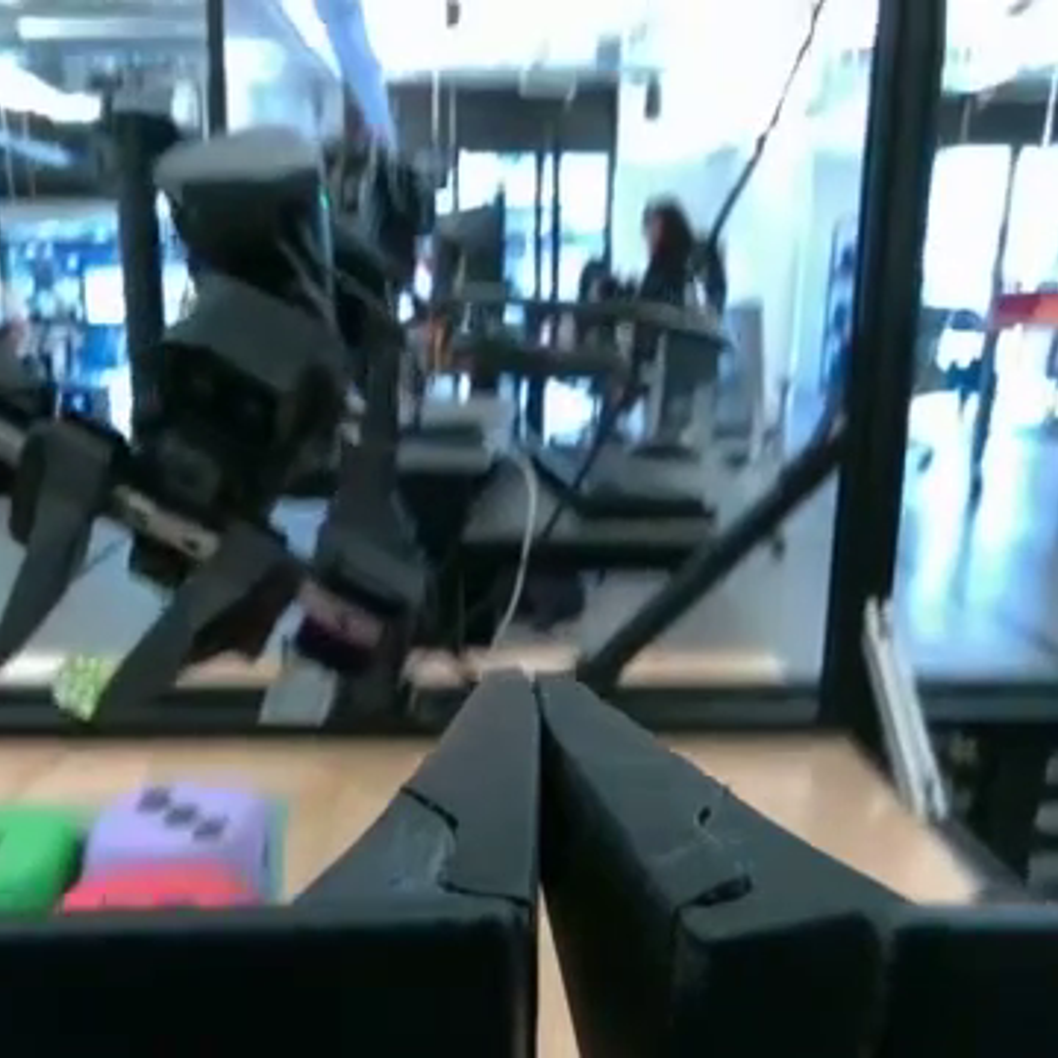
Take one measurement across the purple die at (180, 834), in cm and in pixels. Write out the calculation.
True size ≈ 8.5 cm
Opposite edges: (93, 826), (271, 843)
Size in the image = √((271 - 93)² + (843 - 826)²) = 179 px
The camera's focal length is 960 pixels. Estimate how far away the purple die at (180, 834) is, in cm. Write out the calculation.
Depth = focal length × true size / size in the image = 960 × 8.5 / 179 = 45.6 cm
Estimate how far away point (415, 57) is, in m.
4.678
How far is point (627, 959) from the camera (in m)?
0.070
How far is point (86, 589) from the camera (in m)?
3.746
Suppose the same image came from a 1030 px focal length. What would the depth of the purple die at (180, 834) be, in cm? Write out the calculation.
Depth = focal length × true size / size in the image = 1030 × 8.5 / 179 = 48.9 cm
